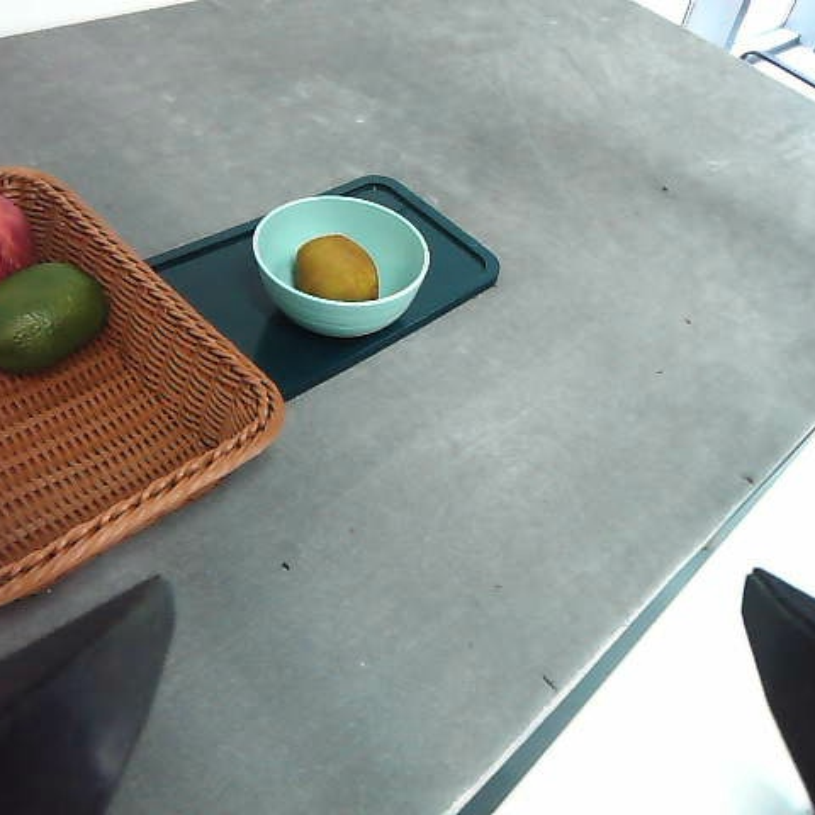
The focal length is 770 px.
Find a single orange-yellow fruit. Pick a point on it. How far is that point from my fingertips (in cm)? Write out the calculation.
Where the fingertips would meet: pixel (467, 593), depth ≈ 12.3 cm
Single orange-yellow fruit: pixel (338, 265), depth ≈ 53.5 cm
Ahead = object depth - fingertip depth = 53.5 - 12.3 = 41.2 cm
Right of the fingertips ≈ -8.6 cm
Down from the fingertips ≈ -12.9 cm
Total distance = sqrt(ahead^2 + right^2 + down^2) = sqrt(41.2^2 + (-8.6)^2 + (-12.9)^2) = 44.0 cm
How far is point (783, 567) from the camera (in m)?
0.492
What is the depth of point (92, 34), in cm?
76.4
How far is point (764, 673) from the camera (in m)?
0.114
